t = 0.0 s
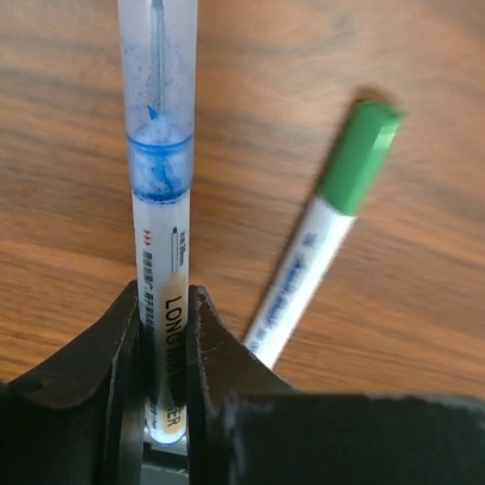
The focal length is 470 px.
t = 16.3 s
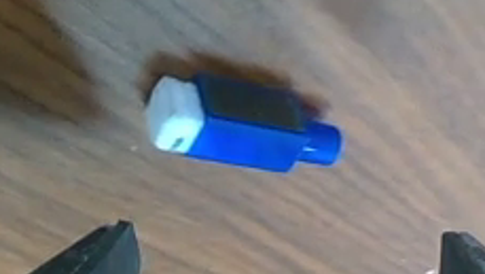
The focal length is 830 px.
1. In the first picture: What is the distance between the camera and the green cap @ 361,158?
Approximately 5.0 inches.
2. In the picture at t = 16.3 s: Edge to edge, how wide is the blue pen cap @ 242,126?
About 0.7 inches.
